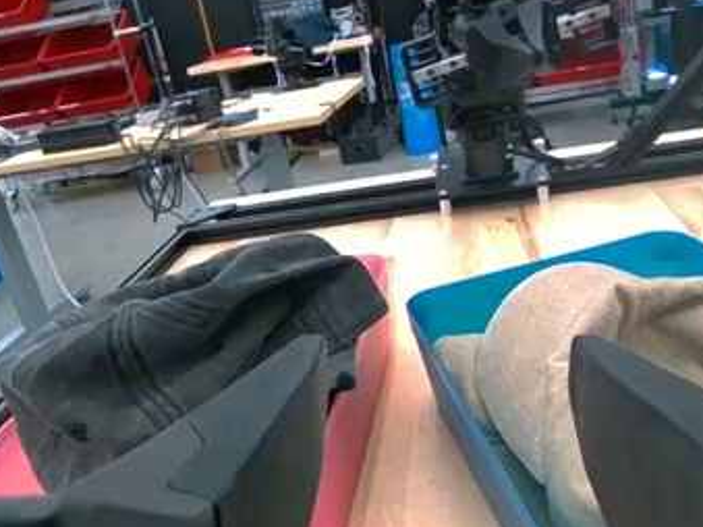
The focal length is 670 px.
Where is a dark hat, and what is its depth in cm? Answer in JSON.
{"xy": [181, 341], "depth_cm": 30.1}
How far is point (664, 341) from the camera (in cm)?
32.4
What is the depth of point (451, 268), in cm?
61.1
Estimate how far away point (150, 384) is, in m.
0.298
